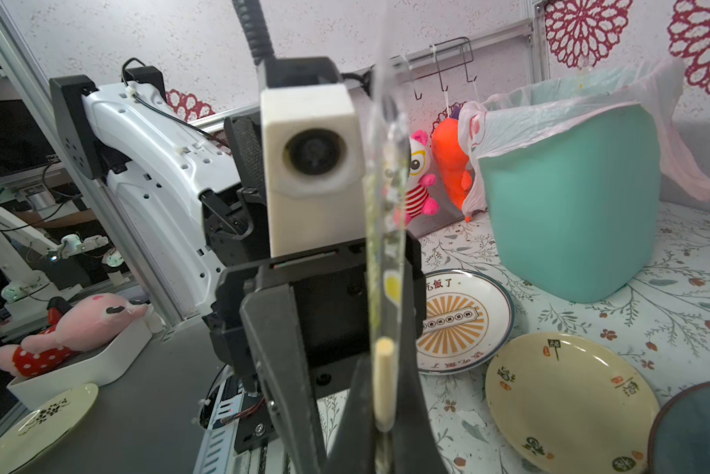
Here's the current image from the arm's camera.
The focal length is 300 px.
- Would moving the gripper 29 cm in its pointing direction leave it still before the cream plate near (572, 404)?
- No
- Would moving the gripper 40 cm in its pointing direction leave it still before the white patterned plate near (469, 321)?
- No
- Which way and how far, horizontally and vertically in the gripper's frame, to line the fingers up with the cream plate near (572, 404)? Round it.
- The in-plane displacement from the gripper axis to the cream plate near (572, 404) amounts to 19 cm right and 22 cm down.
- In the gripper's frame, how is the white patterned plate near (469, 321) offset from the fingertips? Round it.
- Move the gripper 12 cm right, 25 cm down and 26 cm forward.
